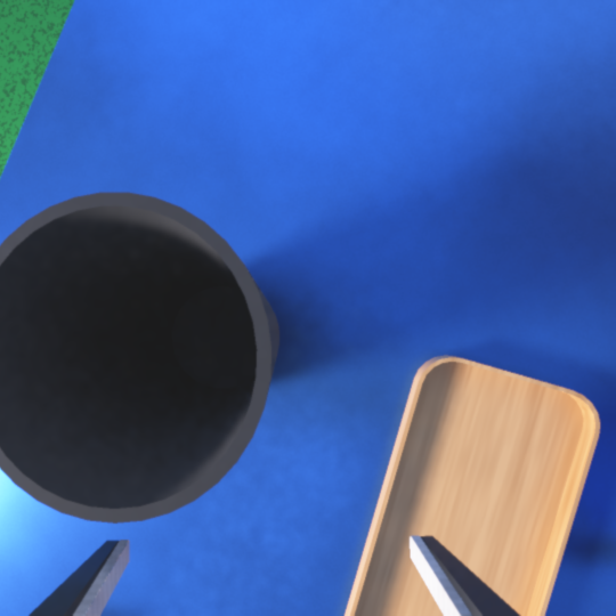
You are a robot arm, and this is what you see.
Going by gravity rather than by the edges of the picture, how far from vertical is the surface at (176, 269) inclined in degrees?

6

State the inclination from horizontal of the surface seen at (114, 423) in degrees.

84

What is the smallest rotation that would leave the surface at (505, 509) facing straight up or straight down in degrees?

0

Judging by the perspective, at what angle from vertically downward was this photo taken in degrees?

3

